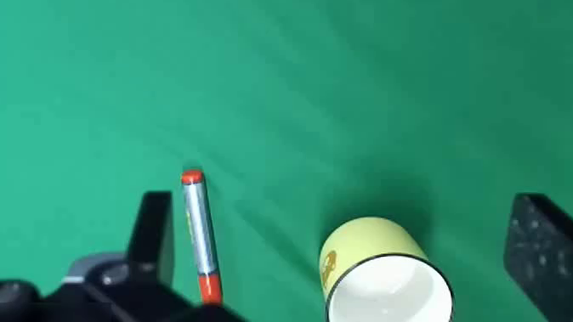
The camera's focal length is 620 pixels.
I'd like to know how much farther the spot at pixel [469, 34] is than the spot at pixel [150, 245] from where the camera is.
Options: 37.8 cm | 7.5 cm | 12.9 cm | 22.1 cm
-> 37.8 cm
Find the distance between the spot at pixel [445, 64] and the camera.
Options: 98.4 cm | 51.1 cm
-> 51.1 cm
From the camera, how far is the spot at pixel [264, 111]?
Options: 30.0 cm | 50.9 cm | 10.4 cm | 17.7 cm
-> 50.9 cm
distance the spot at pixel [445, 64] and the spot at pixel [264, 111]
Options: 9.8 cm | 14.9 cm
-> 14.9 cm
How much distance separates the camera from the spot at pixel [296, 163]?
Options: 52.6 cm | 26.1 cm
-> 52.6 cm
